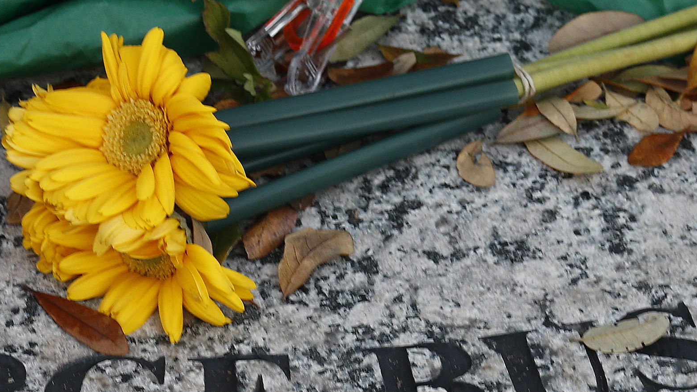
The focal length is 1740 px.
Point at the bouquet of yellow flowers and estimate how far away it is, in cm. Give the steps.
Position in the image: (130, 187)
Edge pixels: (103, 38), (174, 340)
Apparent size = sqrt((174 - 103)**2 + (340 - 38)**2) = 310 px
True size ~ 12.3 cm
Distance from the camera = focal length * true size / apparent size = 1740 * 12.3 / 310 = 69.0 cm
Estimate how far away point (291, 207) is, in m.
0.767
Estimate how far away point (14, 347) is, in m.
0.728
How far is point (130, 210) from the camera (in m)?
0.681
